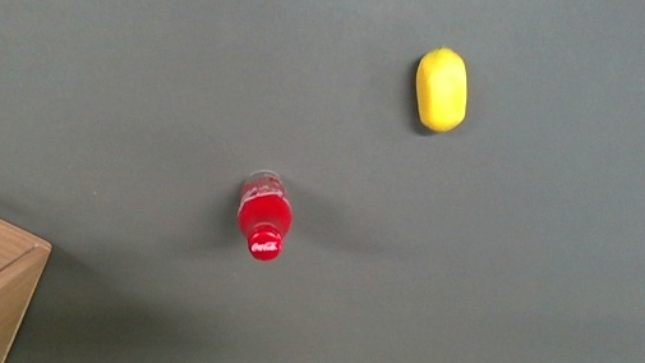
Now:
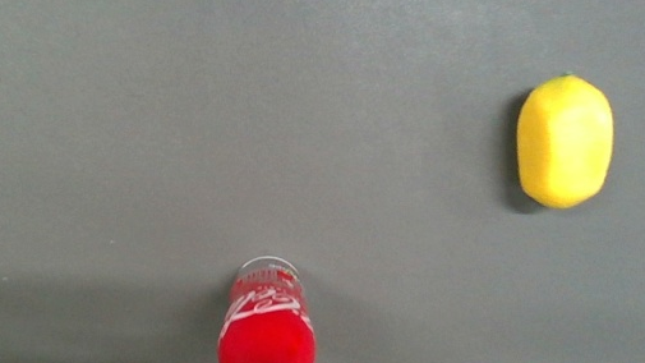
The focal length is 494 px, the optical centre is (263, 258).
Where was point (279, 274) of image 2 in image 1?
[270, 179]
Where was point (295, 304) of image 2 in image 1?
[279, 192]
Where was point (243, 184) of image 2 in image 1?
[245, 124]
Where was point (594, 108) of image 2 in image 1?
[456, 68]
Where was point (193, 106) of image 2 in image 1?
[211, 75]
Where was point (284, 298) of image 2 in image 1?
[273, 189]
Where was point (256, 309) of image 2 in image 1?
[257, 194]
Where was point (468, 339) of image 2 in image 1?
[392, 219]
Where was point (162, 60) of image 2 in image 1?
[190, 46]
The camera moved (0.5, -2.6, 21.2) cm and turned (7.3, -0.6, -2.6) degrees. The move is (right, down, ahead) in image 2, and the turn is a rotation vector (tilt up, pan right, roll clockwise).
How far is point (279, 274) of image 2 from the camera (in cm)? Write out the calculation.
In image 1: (270, 179)
Lens distortion: small
Without the rotation = (270, 179) rotated by (-7.3, 0.6, 2.6) degrees = (277, 243)
Disparity in y = 243 - 274 = -31 px
Pixels from centre = 243 - 258 = -15 px
Depth = (focal length * move down - pixels from centre * move ahead) / disparity = (494 * (-2.6) - (-15) * 21.2) / (-31) = (-1284.4 - (-318)) / (-31) = -966.4 / (-31) = 31.2 cm
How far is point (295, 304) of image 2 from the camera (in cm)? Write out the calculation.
In image 1: (279, 192)
Lens distortion: small
Without the rotation = (279, 192) rotated by (-7.3, 0.6, 2.6) degrees = (286, 256)
Disparity in y = 256 - 304 = -48 px
Pixels from centre = 256 - 258 = -2 px
Depth = (focal length * move down - pixels from centre * move ahead) / disparity = (494 * (-2.6) - (-2) * 21.2) / (-48) = (-1284.4 - (-42.4)) / (-48) = -1242 / (-48) = 25.9 cm
